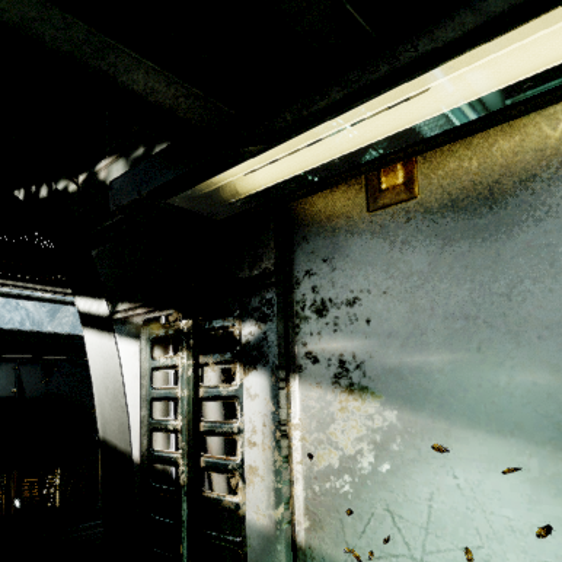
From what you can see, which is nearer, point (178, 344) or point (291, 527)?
point (291, 527)

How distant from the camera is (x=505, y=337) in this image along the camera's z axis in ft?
3.56

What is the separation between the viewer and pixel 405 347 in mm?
1219

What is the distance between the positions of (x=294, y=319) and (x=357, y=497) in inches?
21.2

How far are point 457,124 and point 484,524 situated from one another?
0.91 meters

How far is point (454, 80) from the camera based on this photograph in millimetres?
1097

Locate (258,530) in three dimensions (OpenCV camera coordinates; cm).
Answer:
(-7, 78, 136)

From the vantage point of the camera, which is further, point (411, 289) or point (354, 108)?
point (411, 289)

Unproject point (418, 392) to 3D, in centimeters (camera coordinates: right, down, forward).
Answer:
(34, 28, 118)

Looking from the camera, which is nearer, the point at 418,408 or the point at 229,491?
the point at 418,408

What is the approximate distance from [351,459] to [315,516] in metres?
0.21

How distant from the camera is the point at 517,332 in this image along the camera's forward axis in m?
1.07

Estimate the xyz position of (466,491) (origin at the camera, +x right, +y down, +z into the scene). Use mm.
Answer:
(420, 485, 1068)

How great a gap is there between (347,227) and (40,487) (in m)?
8.23

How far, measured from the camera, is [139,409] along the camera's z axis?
1830mm

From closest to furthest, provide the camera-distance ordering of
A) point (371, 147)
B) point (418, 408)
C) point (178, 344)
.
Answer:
1. point (418, 408)
2. point (371, 147)
3. point (178, 344)

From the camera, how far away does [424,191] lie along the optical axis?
1.27 metres

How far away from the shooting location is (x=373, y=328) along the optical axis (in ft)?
4.21

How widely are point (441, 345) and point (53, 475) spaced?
8.30 meters

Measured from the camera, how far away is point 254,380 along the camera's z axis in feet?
4.83

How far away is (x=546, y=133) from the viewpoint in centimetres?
112

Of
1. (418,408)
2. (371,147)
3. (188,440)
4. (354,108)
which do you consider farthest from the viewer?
(188,440)

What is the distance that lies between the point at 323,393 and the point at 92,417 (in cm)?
833
